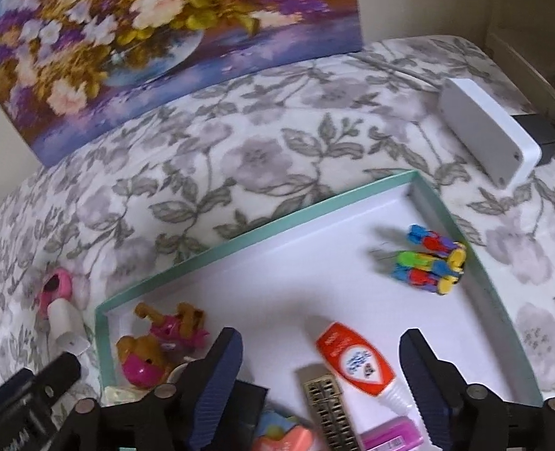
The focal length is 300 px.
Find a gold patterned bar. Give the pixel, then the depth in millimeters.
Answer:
[339,432], 137 millimeters

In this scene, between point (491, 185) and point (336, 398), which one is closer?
point (336, 398)

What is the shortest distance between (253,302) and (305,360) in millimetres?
57

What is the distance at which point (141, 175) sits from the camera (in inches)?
12.60

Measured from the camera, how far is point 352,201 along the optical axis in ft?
0.70

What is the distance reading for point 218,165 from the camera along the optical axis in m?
0.29

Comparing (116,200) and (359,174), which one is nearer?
(359,174)

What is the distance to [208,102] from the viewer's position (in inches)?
14.04

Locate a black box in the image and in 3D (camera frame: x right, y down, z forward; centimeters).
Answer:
(241, 416), at (-2.3, 10.3, 13.7)

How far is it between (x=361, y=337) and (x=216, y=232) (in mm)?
148

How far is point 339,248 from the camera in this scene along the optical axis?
0.21 meters

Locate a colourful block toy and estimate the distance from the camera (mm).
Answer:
(433, 259), 158 mm

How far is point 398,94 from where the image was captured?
0.28 m

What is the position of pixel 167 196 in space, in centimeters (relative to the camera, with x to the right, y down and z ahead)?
(-11.4, -3.1, 29.0)

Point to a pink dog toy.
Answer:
[162, 334]

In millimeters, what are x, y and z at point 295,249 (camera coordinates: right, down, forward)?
(13, 18, 223)

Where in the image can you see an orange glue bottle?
(356, 360)

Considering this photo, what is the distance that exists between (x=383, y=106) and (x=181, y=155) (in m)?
0.22

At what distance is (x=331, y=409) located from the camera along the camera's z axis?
0.15 meters

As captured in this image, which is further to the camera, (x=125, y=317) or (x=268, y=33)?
(x=268, y=33)

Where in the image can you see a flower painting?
(159,12)

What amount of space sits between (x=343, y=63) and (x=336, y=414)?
374 mm

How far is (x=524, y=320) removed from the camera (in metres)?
0.15
